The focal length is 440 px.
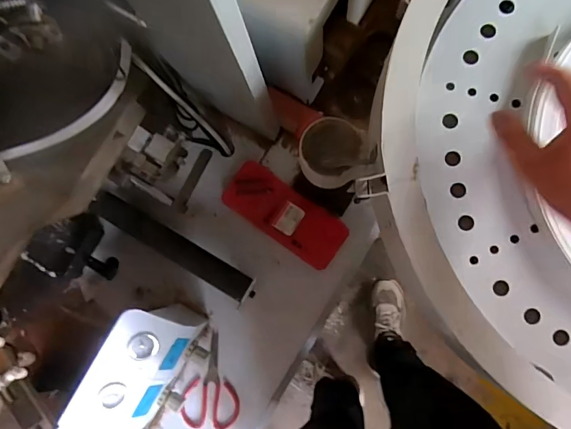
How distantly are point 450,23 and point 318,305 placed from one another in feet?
1.683

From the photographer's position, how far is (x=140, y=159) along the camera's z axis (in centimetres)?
63.4

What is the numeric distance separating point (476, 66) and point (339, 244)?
1.295 feet

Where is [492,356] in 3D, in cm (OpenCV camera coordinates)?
(19.7, 13.5, 41.8)

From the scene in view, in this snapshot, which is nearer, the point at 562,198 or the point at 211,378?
the point at 562,198

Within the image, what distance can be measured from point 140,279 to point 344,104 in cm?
50.5

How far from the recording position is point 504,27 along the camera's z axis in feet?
1.642

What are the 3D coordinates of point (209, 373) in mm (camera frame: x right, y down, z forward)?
(-142, 295, 816)

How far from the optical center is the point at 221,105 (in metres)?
0.778

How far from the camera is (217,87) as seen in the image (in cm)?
74.5

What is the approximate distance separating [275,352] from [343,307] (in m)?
0.580

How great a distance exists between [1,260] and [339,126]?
0.454 meters

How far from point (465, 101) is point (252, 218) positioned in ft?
1.457

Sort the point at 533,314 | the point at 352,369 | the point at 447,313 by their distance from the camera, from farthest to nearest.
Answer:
the point at 352,369
the point at 533,314
the point at 447,313

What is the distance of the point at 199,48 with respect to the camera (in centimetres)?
67.6

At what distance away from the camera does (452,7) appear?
512 millimetres

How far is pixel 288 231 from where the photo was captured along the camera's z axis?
2.616ft

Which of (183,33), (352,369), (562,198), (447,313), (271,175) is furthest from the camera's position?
(352,369)

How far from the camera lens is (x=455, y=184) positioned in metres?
0.490

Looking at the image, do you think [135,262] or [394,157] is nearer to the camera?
[394,157]

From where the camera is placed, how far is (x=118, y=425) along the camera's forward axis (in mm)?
701

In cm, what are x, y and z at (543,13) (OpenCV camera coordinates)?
(29.6, -23.1, 50.3)

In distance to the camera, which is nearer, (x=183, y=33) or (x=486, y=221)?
(x=486, y=221)
